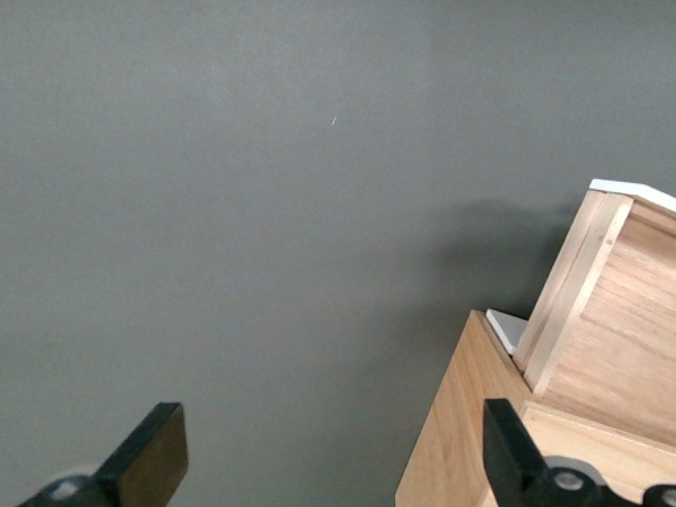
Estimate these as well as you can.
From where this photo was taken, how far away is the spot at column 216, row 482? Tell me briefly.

Somewhere near 64.0 cm.

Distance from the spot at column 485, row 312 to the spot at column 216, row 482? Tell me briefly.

I'd say 38.7 cm.

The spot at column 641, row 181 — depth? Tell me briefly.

Approximately 52.0 cm.

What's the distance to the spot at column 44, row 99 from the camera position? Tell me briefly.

Somewhere near 54.0 cm.

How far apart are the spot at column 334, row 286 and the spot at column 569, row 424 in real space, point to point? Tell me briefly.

I'd say 28.3 cm.

